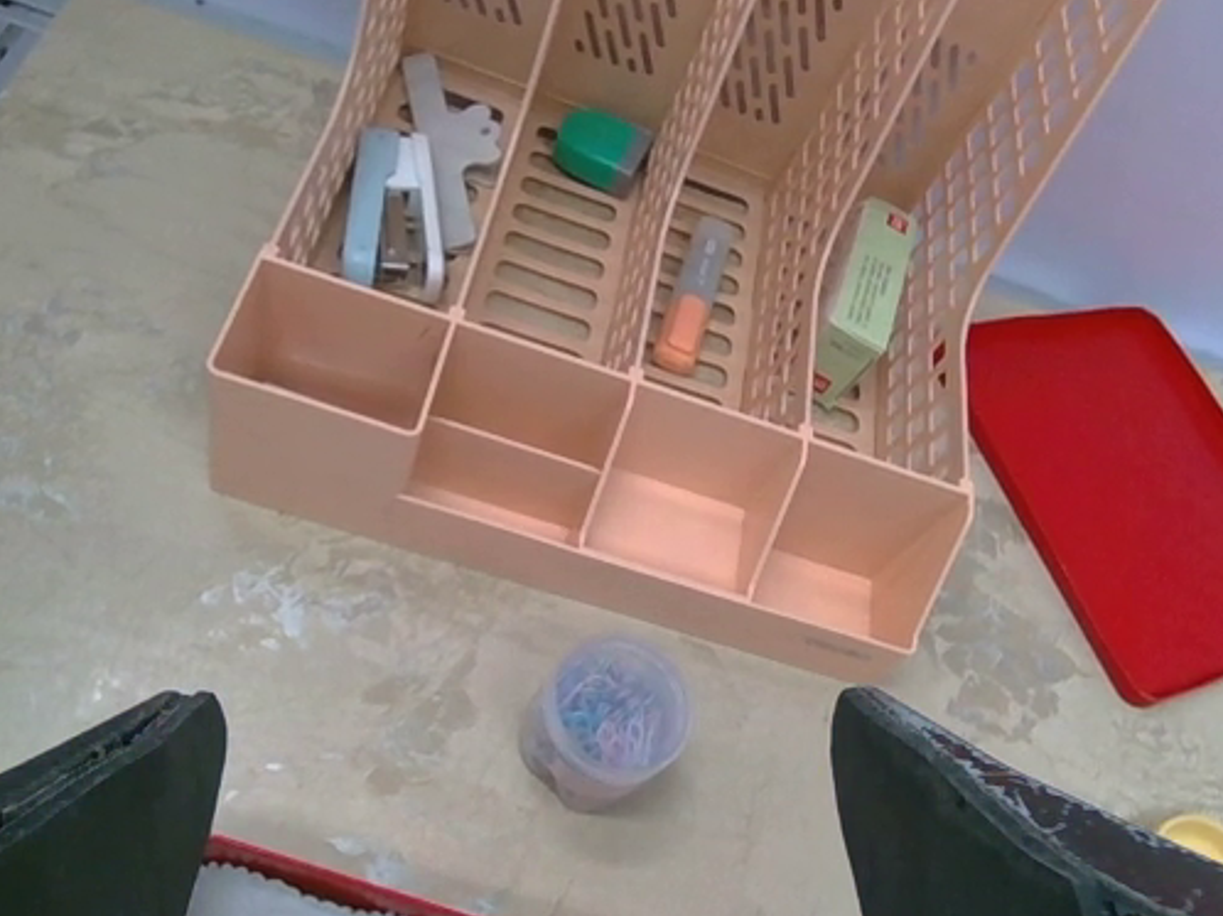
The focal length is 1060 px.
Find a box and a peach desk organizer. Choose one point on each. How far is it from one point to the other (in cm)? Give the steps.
Box: pixel (885, 229), depth ≈ 59.3 cm
Peach desk organizer: pixel (841, 69), depth ≈ 58.4 cm
Offset in the image plane ≈ 9.1 cm
Depth offset = 59.3 - 58.4 = 0.9 cm
Total distance = sqrt(offset in the image plane^2 + depth offset^2) = sqrt(9.1^2 + 0.9^2) = 9.1 cm
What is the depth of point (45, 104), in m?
0.548
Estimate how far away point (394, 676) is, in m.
0.449
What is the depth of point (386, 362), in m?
0.460
